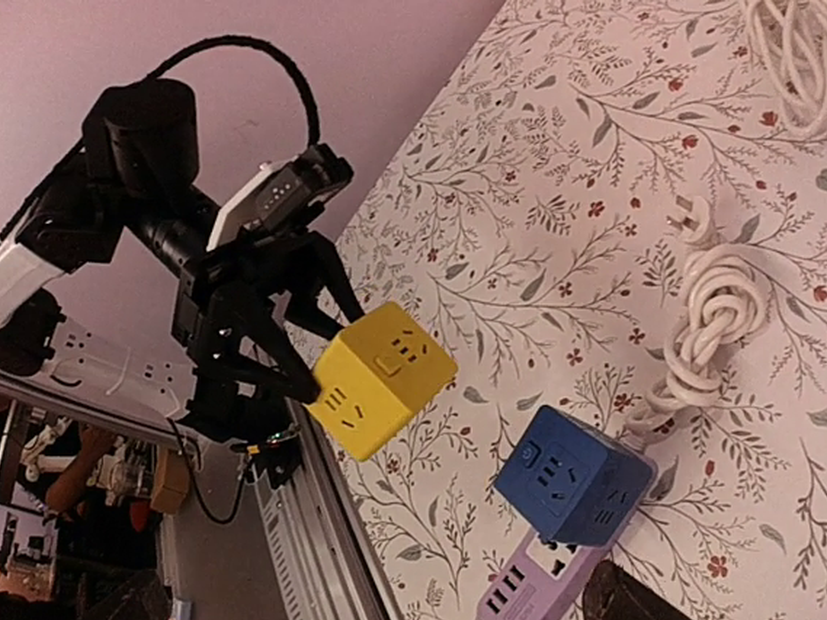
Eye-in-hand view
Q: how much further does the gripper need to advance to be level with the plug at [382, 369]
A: 0.164 meters
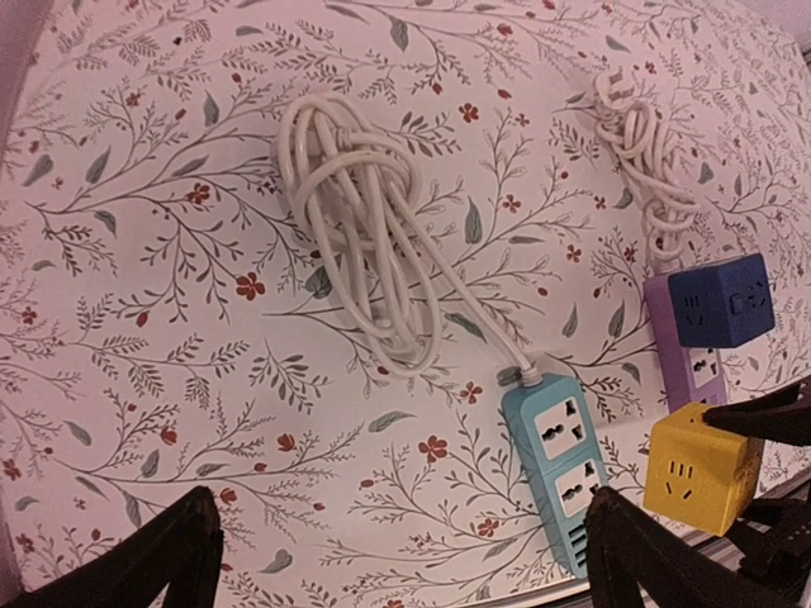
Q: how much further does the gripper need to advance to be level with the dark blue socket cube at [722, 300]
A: 0.153 meters
